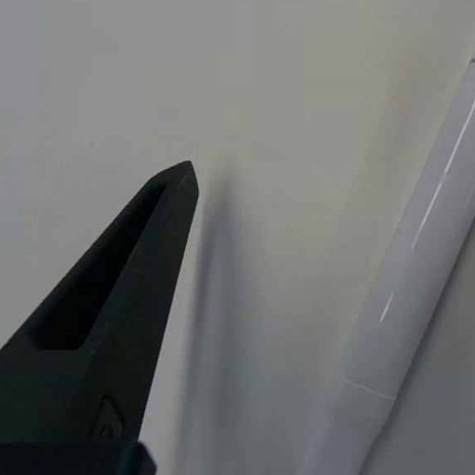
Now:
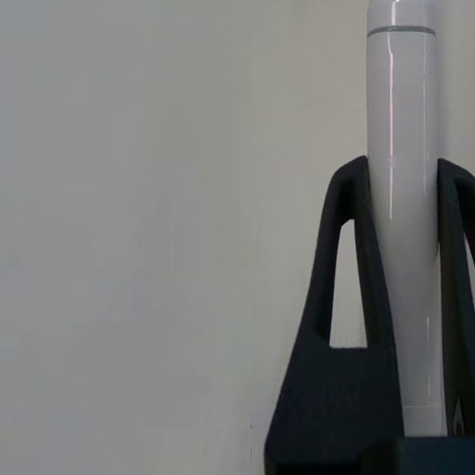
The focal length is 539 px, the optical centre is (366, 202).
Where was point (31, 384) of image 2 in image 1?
out of view
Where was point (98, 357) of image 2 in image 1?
out of view
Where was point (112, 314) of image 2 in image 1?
out of view
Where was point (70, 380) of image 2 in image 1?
out of view
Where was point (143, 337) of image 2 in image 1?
out of view
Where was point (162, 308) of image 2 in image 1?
out of view
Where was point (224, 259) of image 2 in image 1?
out of view
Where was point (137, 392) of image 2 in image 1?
out of view
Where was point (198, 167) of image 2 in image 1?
out of view
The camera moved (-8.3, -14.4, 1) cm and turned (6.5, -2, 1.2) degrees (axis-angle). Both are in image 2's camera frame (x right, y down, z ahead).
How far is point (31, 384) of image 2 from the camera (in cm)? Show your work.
Same point in image 1: out of view, so can't triangulate
Estimated depth ~ 17.4 cm
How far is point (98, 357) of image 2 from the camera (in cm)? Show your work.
Same point in image 1: out of view, so can't triangulate
Estimated depth ~ 17.3 cm
